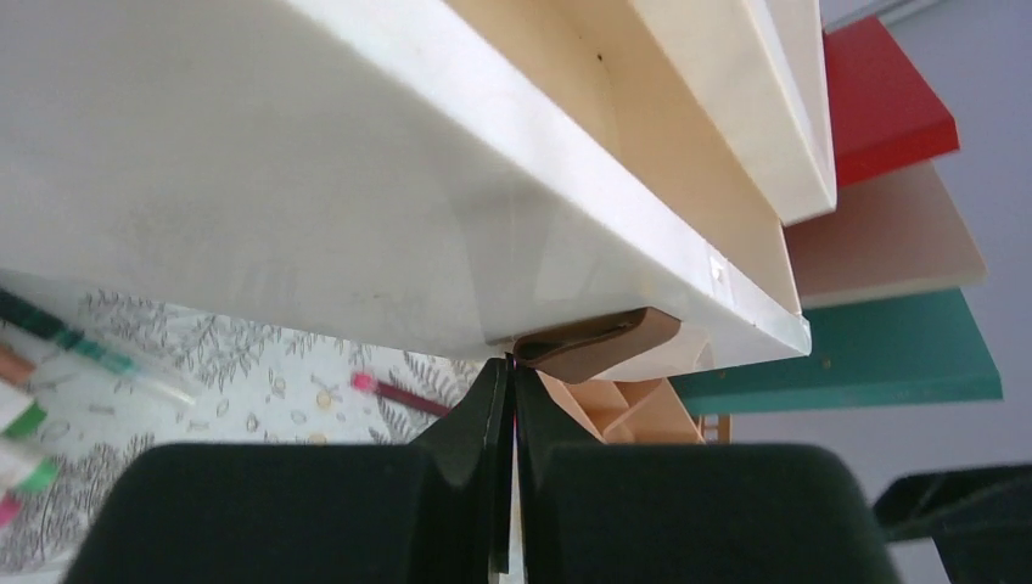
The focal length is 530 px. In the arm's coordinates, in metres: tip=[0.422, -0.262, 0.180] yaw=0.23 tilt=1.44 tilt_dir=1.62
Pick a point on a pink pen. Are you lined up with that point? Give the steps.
Pink pen: at (363, 382)
Going straight down, the gripper lands at: (510, 363)
Offset right in the picture: about 0.068 m, ignoring height (the point only appears left of the landing spot because of the viewpoint)
Offset up in the picture: about 0.043 m, ignoring height (the point only appears below the landing spot because of the viewpoint)
Picture right, in the arm's axes = (cos(yaw), sin(yaw)) = (cos(0.23), sin(0.23)) = (0.974, 0.228)
Picture up, in the arm's axes = (-sin(yaw), cos(yaw)) = (-0.228, 0.974)
Move = offset right * picture right + offset up * picture up = 0.068 * (0.974, 0.228) + 0.043 * (-0.228, 0.974) = (0.056, 0.057) m
Goal = tip + move = (0.422, -0.262) + (0.056, 0.057) = (0.478, -0.205) m
Length of the move = sqrt(0.056^2 + 0.057^2) = 0.080 m
Lined up (within 0.02 m)? 0.080 >= 0.02, so no
